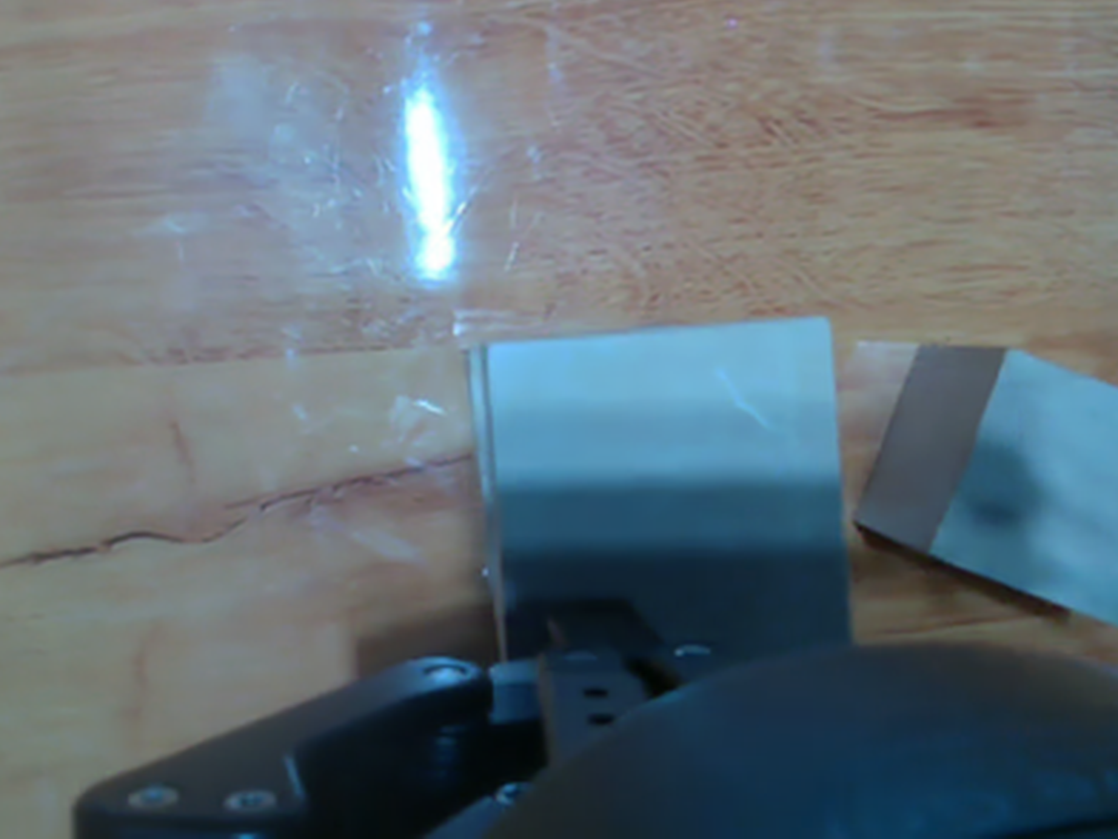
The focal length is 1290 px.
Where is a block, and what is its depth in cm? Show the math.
Location: (1045, 472)
Endpoints: (1001, 584), (1079, 375)
Size in the image = √((1079 − 1001)² + (584 − 375)²) = 223 px
Real size ≈ 5.6 cm
Depth = focal length × real size / size in the image = 1290 × 5.6 / 223 = 32.4 cm
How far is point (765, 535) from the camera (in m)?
0.22
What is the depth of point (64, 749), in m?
0.40
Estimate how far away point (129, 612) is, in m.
0.40
